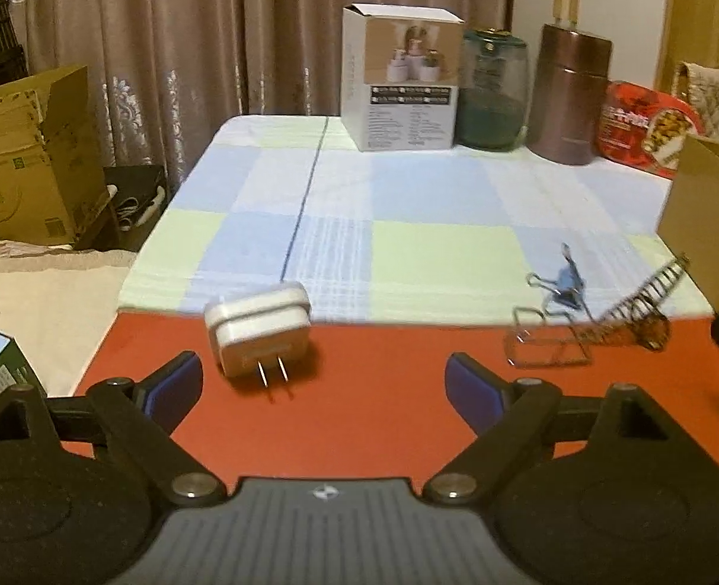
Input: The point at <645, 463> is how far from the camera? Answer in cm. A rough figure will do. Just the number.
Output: 6
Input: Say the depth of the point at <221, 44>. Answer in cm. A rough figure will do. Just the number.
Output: 124
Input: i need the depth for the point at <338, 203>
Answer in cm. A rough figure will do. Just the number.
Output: 45
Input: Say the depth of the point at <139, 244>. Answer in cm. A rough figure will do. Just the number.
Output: 123
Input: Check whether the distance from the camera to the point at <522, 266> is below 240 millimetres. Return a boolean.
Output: false
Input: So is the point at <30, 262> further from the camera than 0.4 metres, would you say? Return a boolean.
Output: true
